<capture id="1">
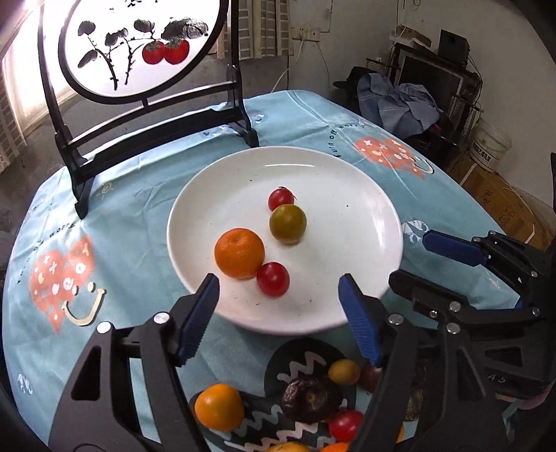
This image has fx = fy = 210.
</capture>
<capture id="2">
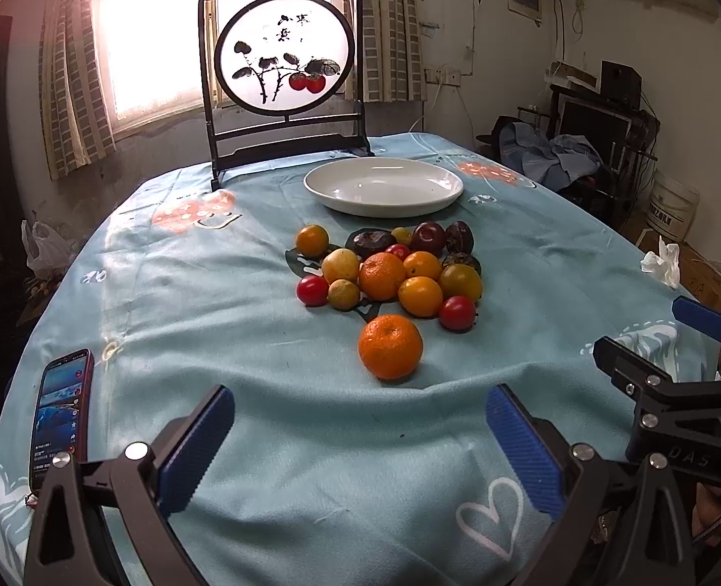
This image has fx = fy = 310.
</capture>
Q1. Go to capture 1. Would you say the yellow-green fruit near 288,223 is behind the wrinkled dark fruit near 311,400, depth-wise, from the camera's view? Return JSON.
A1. {"estimate": true}

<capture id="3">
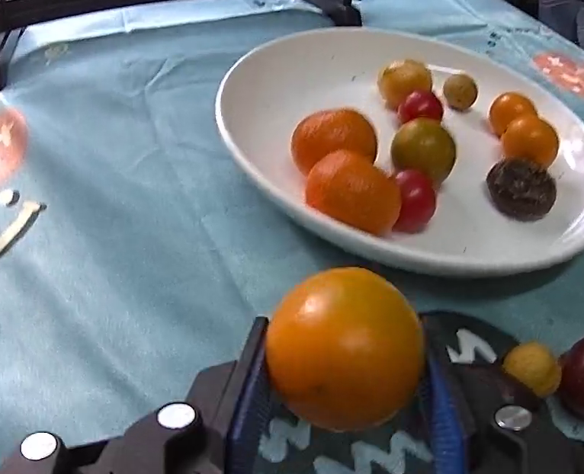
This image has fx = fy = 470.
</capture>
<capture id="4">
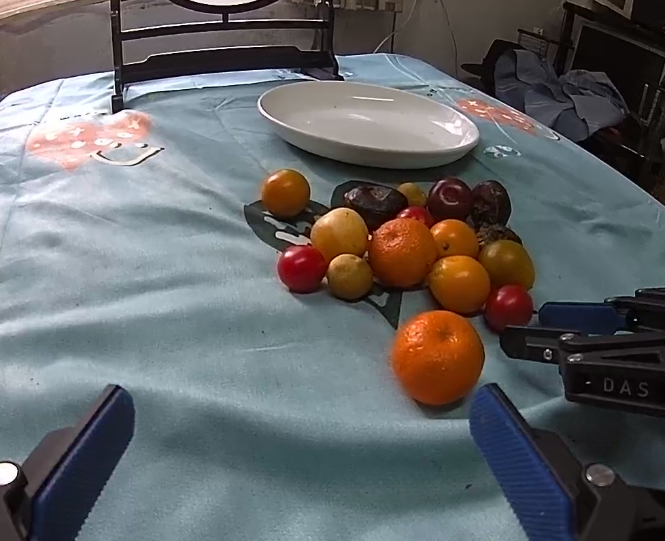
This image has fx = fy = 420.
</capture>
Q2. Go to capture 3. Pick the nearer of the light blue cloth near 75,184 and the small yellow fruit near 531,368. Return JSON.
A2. {"estimate": "small yellow fruit"}

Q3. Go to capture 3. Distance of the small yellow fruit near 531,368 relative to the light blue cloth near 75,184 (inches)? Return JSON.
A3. {"estimate_in": 9.9}

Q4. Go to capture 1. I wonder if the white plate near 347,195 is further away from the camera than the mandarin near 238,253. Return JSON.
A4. {"estimate": true}

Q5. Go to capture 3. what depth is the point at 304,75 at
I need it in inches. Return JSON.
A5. {"estimate_in": 13.1}

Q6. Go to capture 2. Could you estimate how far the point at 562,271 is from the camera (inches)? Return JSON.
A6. {"estimate_in": 12.6}

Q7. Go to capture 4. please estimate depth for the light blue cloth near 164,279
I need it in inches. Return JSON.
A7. {"estimate_in": 9.9}

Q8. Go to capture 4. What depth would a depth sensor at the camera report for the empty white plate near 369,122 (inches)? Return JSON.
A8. {"estimate_in": 19.9}

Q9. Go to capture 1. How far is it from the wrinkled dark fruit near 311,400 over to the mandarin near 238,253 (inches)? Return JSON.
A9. {"estimate_in": 5.4}

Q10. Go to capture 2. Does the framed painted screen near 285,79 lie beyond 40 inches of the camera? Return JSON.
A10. {"estimate": false}

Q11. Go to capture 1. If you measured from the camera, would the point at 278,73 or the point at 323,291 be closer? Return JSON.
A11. {"estimate": "point at 323,291"}

